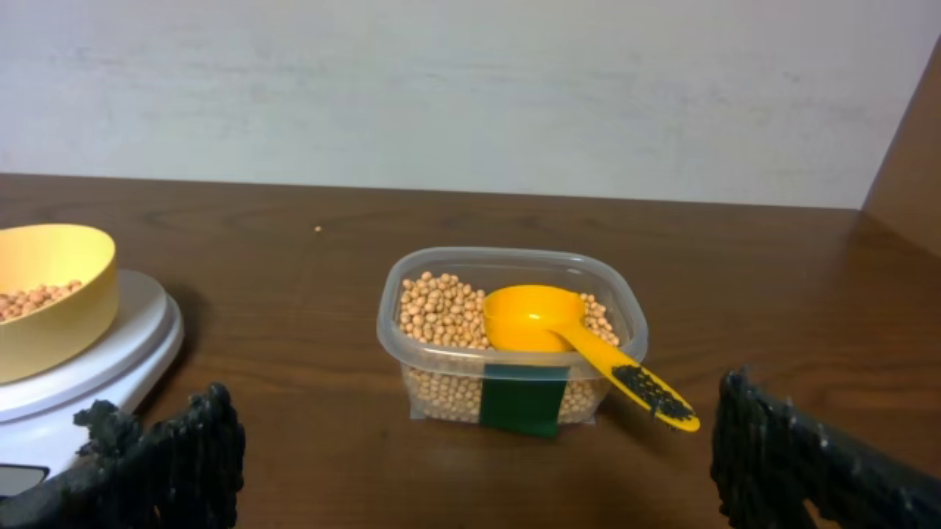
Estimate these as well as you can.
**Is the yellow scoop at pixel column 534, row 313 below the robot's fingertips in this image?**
No.

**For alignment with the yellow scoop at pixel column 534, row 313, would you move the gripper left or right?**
Right.

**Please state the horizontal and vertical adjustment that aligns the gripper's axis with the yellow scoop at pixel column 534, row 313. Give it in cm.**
Right by 4.4 cm, down by 9.0 cm.

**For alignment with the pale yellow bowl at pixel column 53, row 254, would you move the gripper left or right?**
Left.

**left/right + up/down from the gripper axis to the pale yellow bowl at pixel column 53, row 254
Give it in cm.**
Left by 28.4 cm, down by 5.9 cm.

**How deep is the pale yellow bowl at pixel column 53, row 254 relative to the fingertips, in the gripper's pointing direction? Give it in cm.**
22.3 cm.

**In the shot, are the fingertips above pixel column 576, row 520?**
Yes.

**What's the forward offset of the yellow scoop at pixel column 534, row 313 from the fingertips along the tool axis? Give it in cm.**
20.0 cm.

